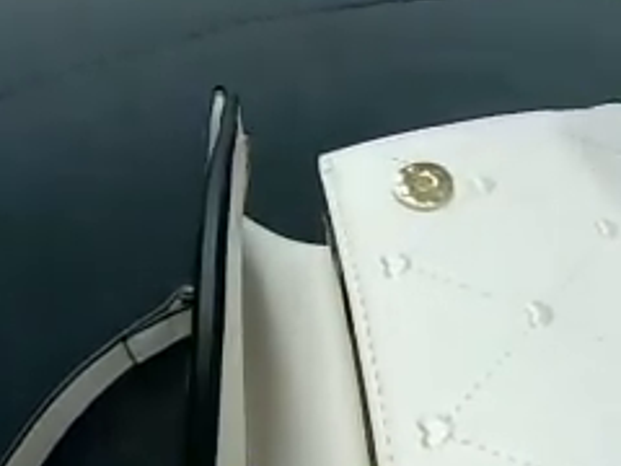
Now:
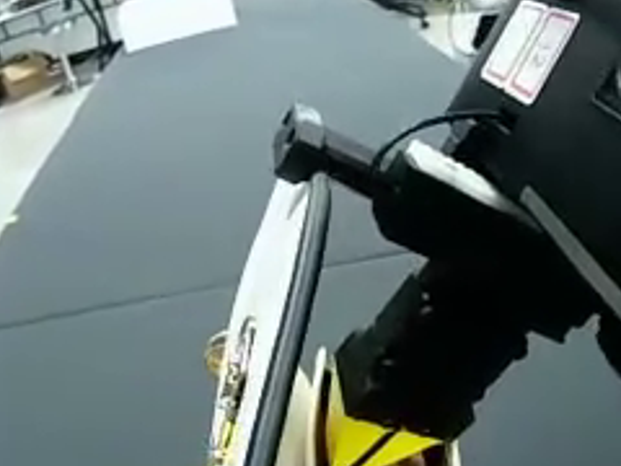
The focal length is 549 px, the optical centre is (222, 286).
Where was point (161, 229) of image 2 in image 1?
[82, 14]
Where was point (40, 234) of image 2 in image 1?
out of view
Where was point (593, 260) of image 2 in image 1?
moved
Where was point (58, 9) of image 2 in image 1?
out of view
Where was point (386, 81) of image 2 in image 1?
out of view
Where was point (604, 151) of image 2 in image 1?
moved
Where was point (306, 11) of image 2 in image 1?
out of view
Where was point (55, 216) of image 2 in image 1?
out of view
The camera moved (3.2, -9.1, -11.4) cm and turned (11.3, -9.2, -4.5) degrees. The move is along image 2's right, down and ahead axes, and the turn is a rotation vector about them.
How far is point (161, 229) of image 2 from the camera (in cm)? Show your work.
Same point in image 1: (82, 14)
Lens distortion: too large to triangulate
Depth ~ 58.8 cm
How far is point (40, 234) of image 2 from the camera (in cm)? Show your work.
Same point in image 1: out of view, so can't triangulate
Depth ~ 65.3 cm
